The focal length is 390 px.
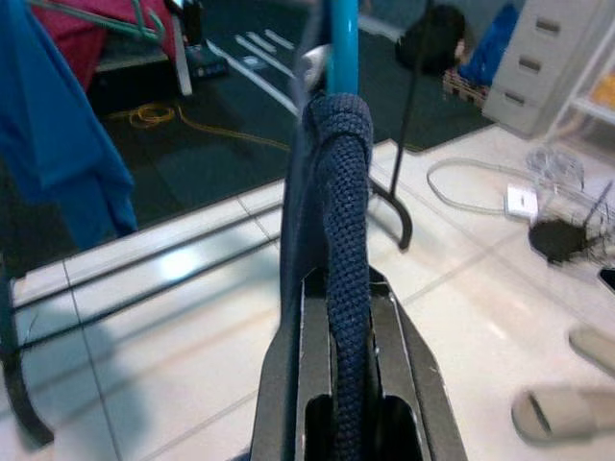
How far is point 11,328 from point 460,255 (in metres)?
1.14

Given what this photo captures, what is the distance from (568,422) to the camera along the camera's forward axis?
808mm

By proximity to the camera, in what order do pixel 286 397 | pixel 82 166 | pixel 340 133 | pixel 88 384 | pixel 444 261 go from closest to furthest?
pixel 286 397
pixel 340 133
pixel 82 166
pixel 88 384
pixel 444 261

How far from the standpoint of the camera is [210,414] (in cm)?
81.3

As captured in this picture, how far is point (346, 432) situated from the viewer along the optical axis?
71mm

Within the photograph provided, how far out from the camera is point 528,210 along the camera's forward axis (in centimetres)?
133.5

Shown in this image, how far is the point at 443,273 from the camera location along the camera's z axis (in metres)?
1.12

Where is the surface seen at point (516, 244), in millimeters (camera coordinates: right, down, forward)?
(638, 46, 1221)

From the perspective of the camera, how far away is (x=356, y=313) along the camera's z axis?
74mm

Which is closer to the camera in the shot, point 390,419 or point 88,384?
point 390,419

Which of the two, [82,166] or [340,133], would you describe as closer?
[340,133]

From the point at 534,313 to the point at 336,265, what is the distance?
1.15 meters

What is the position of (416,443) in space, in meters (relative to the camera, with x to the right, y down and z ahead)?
(0.016, 0.033, 0.061)

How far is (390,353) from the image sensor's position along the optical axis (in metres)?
0.07

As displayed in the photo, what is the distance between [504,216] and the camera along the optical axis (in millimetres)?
1318

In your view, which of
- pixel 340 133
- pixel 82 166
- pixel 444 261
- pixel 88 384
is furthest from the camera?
pixel 444 261

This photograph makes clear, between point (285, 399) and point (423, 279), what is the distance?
3.566 ft

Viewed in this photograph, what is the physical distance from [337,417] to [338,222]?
0.118ft

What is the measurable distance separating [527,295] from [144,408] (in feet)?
3.27

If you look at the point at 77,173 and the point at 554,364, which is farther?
the point at 554,364

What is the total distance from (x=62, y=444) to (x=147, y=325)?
10.96 inches

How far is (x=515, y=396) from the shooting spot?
87.4 centimetres

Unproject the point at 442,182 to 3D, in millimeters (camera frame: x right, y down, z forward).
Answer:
(479, -171, 1438)
